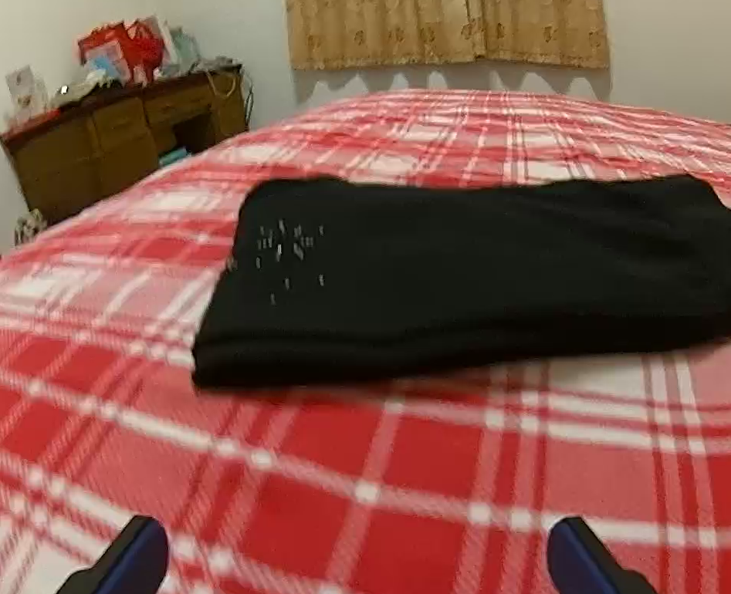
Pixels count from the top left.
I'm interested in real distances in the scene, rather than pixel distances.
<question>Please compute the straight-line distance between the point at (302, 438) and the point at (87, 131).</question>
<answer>about 1.768 m</answer>
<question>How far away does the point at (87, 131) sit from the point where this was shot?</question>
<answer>about 1.457 m</answer>
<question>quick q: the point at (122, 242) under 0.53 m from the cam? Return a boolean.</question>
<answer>true</answer>
